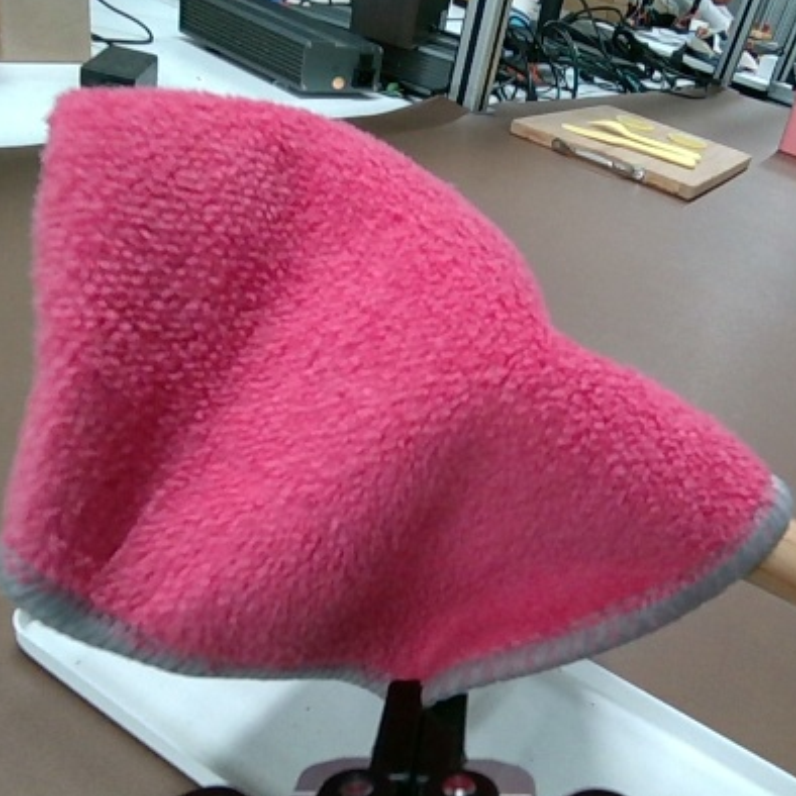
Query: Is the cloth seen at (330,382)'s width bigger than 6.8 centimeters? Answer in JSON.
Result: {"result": true}
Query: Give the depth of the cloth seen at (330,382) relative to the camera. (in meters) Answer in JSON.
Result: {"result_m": 0.131}
